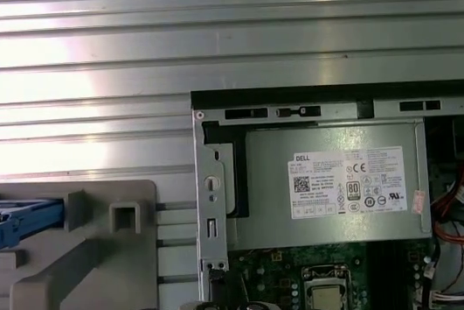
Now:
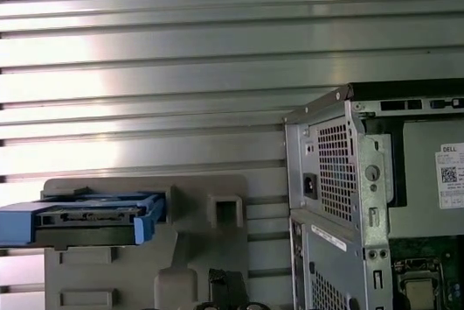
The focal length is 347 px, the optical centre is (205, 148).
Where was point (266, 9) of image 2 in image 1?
[179, 13]
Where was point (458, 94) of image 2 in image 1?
[306, 102]
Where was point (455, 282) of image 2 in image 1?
[363, 289]
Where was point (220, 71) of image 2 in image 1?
[132, 76]
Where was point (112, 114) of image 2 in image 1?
[23, 119]
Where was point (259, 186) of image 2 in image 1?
[170, 192]
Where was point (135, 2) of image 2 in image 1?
[47, 7]
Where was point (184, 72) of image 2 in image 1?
[96, 77]
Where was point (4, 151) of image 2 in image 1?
out of view
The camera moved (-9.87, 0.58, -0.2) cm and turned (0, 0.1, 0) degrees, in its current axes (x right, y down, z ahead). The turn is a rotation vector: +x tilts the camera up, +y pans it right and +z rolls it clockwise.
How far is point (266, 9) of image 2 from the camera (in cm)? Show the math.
Same point in image 1: (179, 13)
Lens distortion: small
Corrected for the turn = (179, 13) rotated by (0, -0.1, 0) degrees = (178, 13)
Shift in x = 178 − 266 = -88 px
Pixels from centre = 178 − 205 = -27 px
Depth = (focal length × move right − pixels from centre × move ahead) / shift = (347 × (-9.87) − (-27) × (-0.2)) / (-88) = (-3424.89 − 5.4) / (-88) = -3430.29 / (-88) = 39.0 cm
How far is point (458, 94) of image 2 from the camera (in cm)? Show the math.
Same point in image 1: (306, 102)
Lens distortion: small
Corrected for the turn = (306, 102) rotated by (0, -0.1, 0) degrees = (305, 102)
Shift in x = 305 − 458 = -153 px
Pixels from centre = 305 − 205 = 100 px
Depth = (focal length × move right − pixels from centre × move ahead) / shift = (347 × (-9.87) − 100 × (-0.2)) / (-153) = (-3424.89 − (-20)) / (-153) = -3404.89 / (-153) = 22.3 cm
